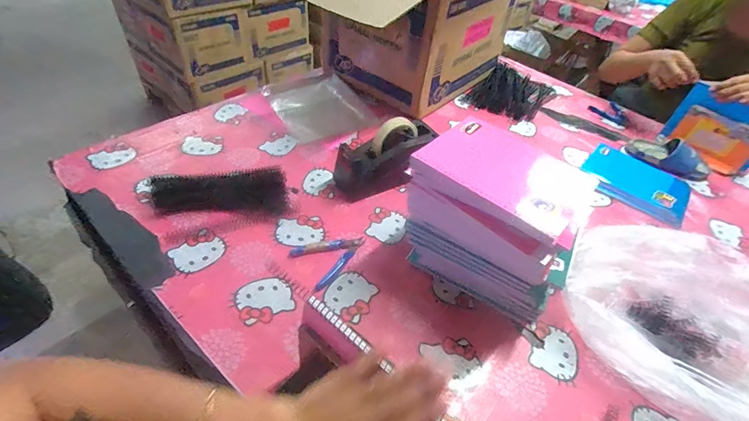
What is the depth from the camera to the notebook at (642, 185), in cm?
81.0
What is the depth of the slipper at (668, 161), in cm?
87.9
